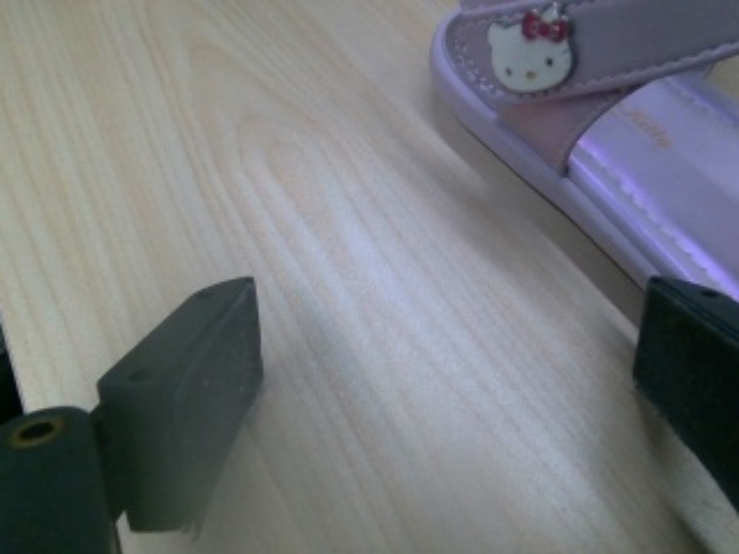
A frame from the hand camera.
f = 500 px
Question: depth of the surface at (414, 310)
(Unit: millimetres) No need to be exact.
Answer: 110mm

Question: The surface at (435, 287) from the surface at (583, 61), distance? (Unit: millimetres) No need to be exact.
Answer: 54mm

Question: what depth is the surface at (583, 61) at
(Unit: millimetres) No need to be exact.
Answer: 82mm

Question: Which of these is closer to the viewer: the surface at (435, 287) or the surface at (151, 102)?
Answer: the surface at (435, 287)

Question: What's the spatial distance between the surface at (151, 102) and the surface at (405, 296)? (Unit: millimetres) No need to be exact.
Answer: 96mm

